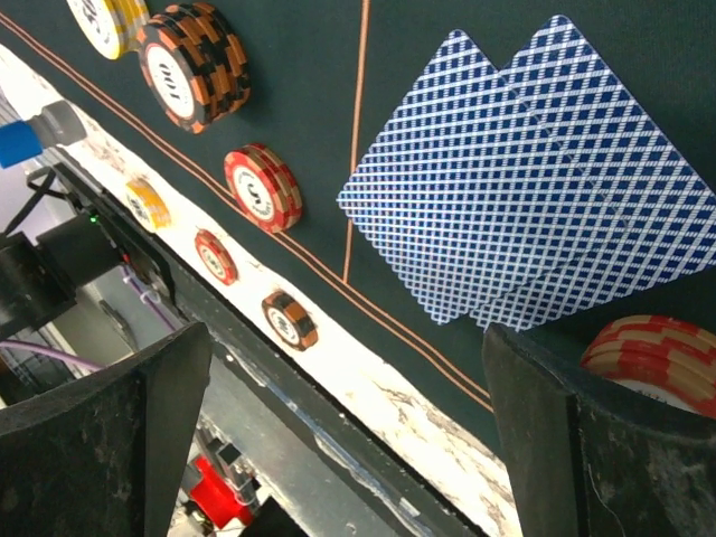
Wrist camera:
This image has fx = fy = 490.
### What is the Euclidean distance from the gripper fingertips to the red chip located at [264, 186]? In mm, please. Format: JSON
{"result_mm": 85}

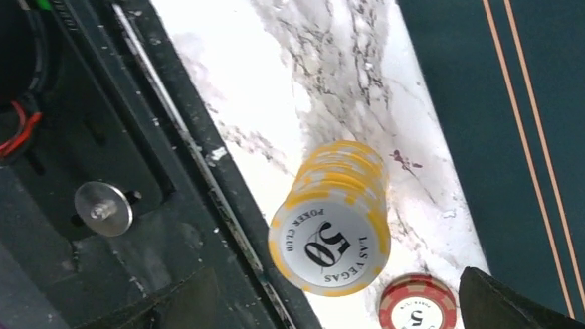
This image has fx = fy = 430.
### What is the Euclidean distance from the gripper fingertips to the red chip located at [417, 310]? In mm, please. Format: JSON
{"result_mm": 86}

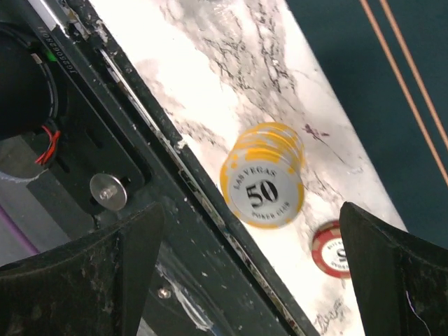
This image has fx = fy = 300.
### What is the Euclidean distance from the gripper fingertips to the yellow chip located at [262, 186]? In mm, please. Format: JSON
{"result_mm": 14}

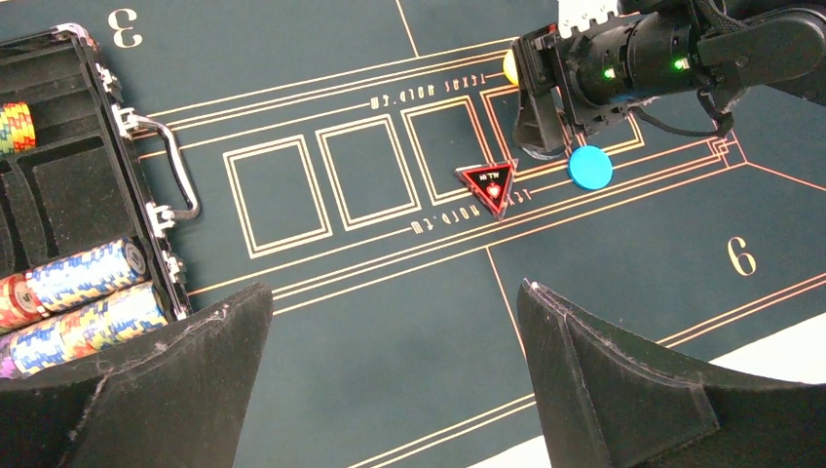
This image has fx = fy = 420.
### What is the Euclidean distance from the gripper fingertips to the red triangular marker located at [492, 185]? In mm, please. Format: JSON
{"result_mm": 309}

